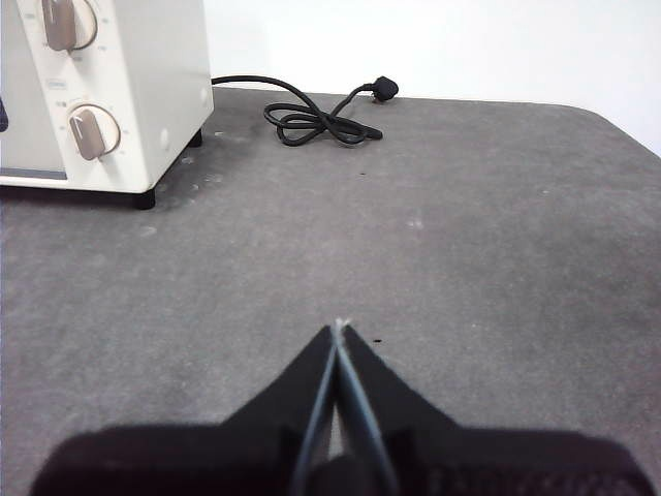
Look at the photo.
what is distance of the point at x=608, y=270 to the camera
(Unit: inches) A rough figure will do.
14 inches

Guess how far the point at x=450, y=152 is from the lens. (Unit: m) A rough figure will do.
0.55 metres

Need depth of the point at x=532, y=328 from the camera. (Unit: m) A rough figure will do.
0.31 metres

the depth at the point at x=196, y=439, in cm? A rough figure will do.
5 centimetres

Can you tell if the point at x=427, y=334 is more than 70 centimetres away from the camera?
no

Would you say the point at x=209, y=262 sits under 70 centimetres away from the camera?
yes

